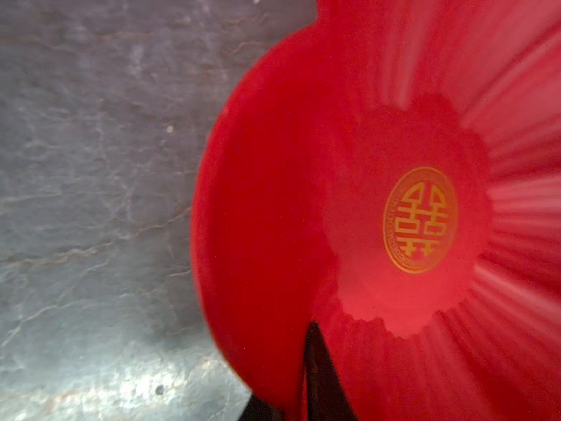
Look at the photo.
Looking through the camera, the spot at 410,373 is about 11.8 cm away.
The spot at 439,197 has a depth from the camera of 12.3 cm.
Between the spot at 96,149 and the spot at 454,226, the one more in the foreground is the spot at 96,149.
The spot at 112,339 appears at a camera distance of 9.6 cm.
